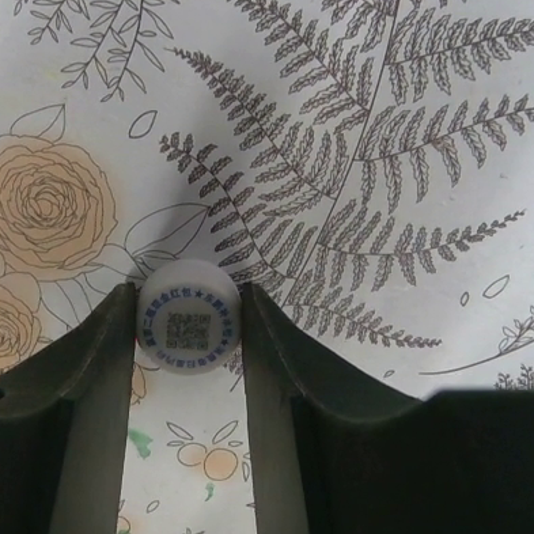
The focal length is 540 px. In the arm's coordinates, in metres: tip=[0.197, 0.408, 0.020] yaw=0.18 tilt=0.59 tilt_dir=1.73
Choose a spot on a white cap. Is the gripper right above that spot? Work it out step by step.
White cap: pixel (189, 306)
Going straight down, the gripper lands at: (189, 296)
Offset right in the picture ≈ 0.000 m
Offset up in the picture ≈ 0.004 m
Picture right, in the arm's axes = (cos(yaw), sin(yaw)) = (cos(0.18), sin(0.18)) = (0.984, 0.179)
Picture up, in the arm's axes = (-sin(yaw), cos(yaw)) = (-0.179, 0.984)
Move = offset right × picture right + offset up × picture up = 0.000 × (0.984, 0.179) + 0.004 × (-0.179, 0.984) = (-0.001, 0.004) m
New position = tip + move = (0.197, 0.408) + (-0.001, 0.004) = (0.196, 0.412) m
Length of the move = √((-0.001)² + 0.004²) = 0.004 m
Lined up (within 0.02 m)? 0.004 < 0.02, so yes
